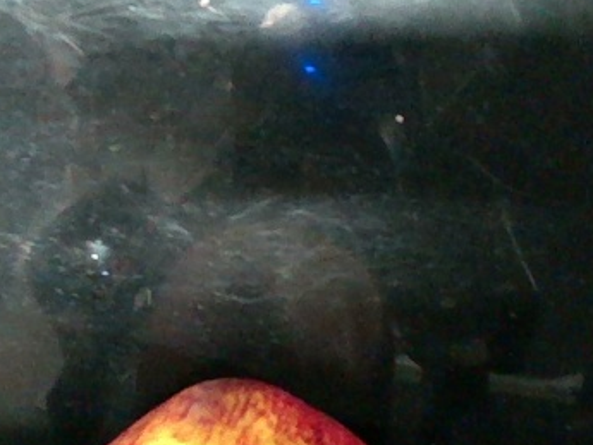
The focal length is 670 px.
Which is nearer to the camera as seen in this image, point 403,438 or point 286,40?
point 286,40

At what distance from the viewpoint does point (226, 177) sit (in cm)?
13.0

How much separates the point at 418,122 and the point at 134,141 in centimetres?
5.4

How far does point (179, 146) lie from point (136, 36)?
0.071ft

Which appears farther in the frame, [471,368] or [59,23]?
[471,368]

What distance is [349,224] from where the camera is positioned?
13.1 centimetres

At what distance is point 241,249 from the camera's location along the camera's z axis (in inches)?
5.32

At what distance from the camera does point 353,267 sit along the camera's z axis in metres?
0.135

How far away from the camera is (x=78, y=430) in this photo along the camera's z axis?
6.00 inches

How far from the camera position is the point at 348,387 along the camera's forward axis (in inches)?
5.68

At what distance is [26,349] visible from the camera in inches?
5.74

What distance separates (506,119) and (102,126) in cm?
7.6

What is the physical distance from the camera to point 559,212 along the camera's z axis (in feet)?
0.420

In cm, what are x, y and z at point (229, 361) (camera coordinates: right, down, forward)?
(-1.5, 3.0, 14.3)

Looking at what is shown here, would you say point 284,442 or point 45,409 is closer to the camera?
point 284,442

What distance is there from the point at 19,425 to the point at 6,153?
0.065 meters

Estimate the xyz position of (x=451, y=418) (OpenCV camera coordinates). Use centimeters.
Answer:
(3.4, 4.3, 14.5)

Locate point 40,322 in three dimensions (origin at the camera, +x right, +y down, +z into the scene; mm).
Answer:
(-56, 22, 143)

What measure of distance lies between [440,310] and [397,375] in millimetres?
18

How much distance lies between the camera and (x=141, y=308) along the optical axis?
141 millimetres

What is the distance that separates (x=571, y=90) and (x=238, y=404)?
8.4 cm
